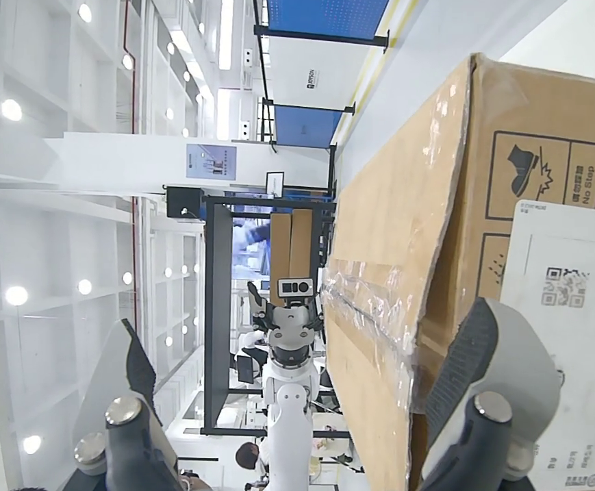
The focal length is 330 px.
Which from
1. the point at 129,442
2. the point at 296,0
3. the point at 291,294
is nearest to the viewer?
the point at 129,442

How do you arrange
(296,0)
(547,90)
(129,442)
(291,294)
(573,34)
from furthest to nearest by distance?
1. (296,0)
2. (291,294)
3. (573,34)
4. (547,90)
5. (129,442)

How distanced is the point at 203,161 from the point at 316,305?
4.718 m

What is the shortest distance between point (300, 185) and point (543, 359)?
16.120 ft

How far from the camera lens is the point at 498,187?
0.430ft

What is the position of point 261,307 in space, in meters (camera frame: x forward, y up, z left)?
(0.472, -0.096, 0.053)

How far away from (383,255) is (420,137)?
7.0 centimetres

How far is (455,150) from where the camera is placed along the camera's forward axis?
13.1 centimetres

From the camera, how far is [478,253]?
0.131m

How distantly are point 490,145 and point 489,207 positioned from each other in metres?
0.024

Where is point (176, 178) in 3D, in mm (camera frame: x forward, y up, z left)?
(4831, 861, 1689)

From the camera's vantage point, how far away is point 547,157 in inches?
5.17

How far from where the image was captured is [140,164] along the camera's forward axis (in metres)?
4.759

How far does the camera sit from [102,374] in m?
0.090

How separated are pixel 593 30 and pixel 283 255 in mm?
867

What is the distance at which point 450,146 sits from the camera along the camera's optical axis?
0.136 meters

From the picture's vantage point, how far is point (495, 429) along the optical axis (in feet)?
0.209

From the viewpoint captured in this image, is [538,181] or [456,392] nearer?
[456,392]

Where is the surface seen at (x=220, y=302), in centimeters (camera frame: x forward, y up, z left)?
(111.3, -20.8, 26.0)

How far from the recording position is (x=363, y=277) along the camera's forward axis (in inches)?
9.60

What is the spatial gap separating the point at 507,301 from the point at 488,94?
83 millimetres

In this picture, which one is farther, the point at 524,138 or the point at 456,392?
the point at 524,138

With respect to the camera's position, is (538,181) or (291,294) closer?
(538,181)
